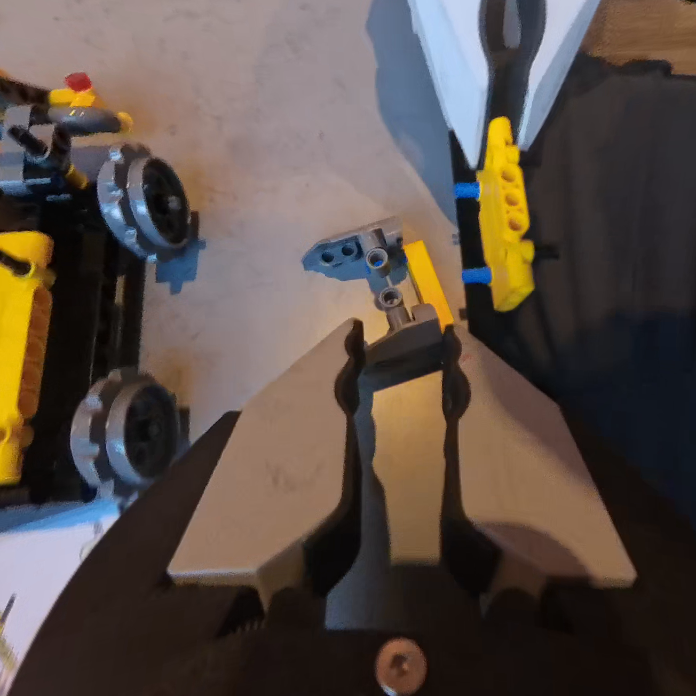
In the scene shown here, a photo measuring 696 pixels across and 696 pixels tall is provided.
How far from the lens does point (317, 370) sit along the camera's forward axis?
0.109 meters

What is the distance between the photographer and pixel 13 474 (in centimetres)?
12.8

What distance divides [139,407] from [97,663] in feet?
0.314

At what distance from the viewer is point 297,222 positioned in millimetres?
183

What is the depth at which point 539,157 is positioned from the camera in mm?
280

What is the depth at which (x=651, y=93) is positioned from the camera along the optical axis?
282mm

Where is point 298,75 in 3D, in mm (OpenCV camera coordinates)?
(-20, -121, 203)

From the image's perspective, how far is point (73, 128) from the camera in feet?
0.553

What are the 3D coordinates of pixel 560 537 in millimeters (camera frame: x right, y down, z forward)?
(34, 30, 63)

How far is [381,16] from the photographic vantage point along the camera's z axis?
0.682 feet

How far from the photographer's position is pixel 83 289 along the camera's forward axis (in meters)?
0.157

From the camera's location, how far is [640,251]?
0.814 feet

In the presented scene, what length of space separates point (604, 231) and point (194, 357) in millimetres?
250

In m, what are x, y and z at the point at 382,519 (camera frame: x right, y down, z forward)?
(0.013, 0.060, 0.146)
